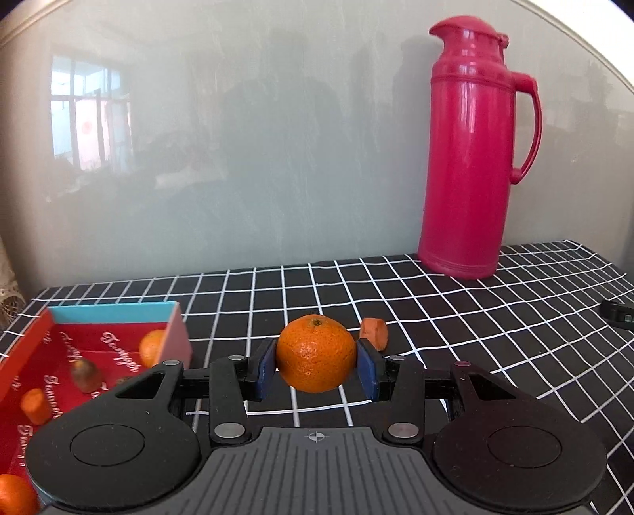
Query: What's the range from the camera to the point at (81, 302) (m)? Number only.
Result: 0.336
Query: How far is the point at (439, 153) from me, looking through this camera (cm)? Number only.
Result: 35.8
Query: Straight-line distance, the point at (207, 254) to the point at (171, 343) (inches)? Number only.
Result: 10.2
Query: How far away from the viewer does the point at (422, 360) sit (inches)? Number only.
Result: 10.0
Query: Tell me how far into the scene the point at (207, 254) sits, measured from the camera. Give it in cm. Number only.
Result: 44.6
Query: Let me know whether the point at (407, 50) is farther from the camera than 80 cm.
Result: no
